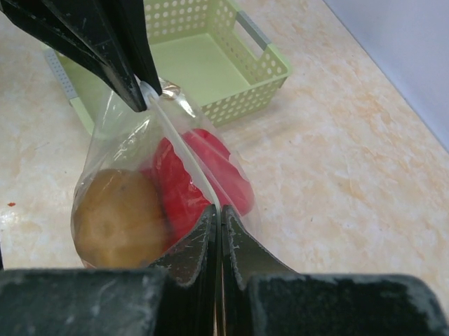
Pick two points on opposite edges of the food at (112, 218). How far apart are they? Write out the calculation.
True size ~ 6.0 cm
Endpoints: (72, 218), (164, 218)
Apparent size = 164 - 72 = 92 px
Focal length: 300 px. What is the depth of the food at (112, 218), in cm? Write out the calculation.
Distance = focal length * true size / apparent size = 300 * 6.0 / 92 = 19.6 cm
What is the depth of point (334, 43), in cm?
64.9
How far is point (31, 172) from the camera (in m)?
0.363
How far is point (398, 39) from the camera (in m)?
0.620
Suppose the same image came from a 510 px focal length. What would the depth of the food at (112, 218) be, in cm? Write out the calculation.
Distance = focal length * true size / apparent size = 510 * 6.0 / 92 = 33.3 cm
